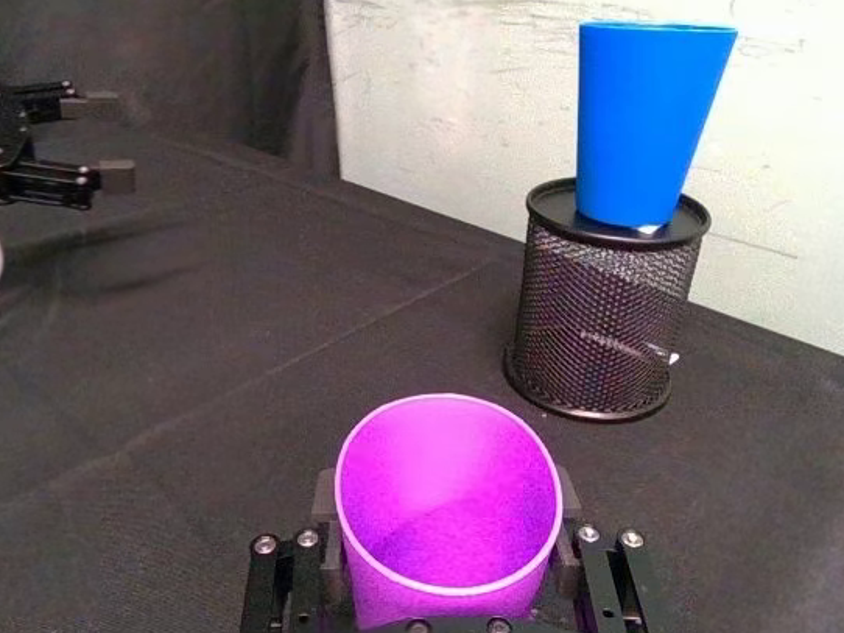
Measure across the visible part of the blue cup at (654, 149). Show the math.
Real size ≈ 8.5 cm
Opposite edges: (653, 225), (658, 24)
Apparent size = √((658 − 653)² + (225 − 24)²) = 201 px
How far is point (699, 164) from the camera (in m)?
0.65
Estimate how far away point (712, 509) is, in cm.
25.5
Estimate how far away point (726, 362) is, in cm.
35.3
